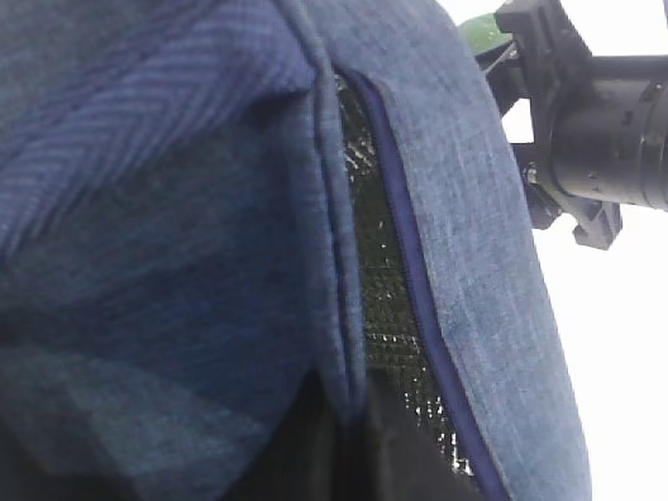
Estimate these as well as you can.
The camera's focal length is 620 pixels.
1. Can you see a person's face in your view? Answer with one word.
No
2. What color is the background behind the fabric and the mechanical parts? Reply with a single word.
White
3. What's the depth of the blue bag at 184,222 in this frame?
The depth is 0.098 metres.
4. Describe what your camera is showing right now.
A blue fabric bag fills most of the view, seen from very close up, with a ribbed strap at the upper left and a long opening showing a dark, shiny lining. At the upper right, black mechanical parts and a bit of green stand out against a bright white background.
